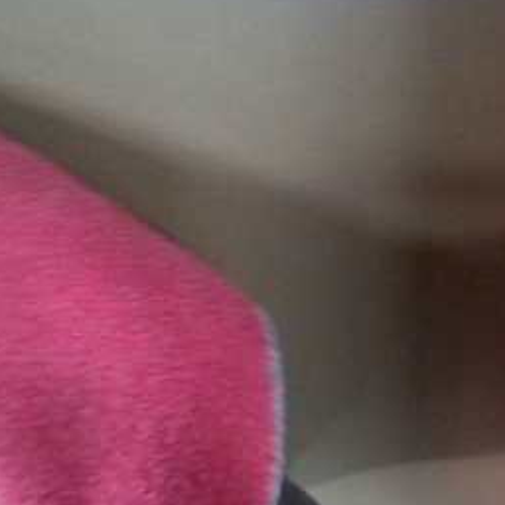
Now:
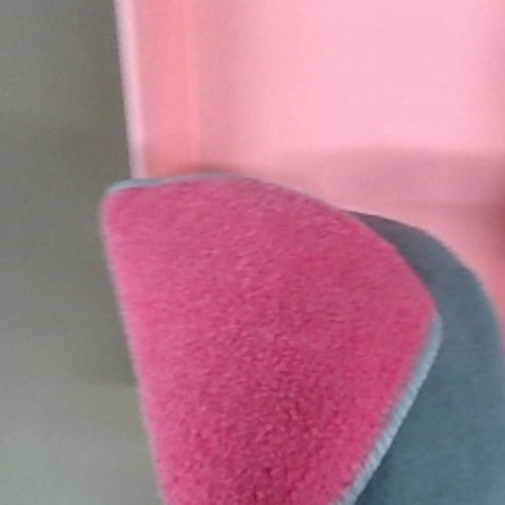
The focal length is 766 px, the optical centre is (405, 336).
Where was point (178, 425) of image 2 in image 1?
moved
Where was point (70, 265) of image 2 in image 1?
out of view
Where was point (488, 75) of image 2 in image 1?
out of view
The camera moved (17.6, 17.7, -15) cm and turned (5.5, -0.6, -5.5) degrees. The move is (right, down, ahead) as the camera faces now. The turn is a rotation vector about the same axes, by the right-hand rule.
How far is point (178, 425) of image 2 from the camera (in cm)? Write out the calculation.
Match in image 1: it moved, so can't triangulate
Estimated depth ≈ 18.6 cm
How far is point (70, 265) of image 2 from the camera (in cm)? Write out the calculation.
Match in image 1: out of view, so can't triangulate
Estimated depth ≈ 47.4 cm
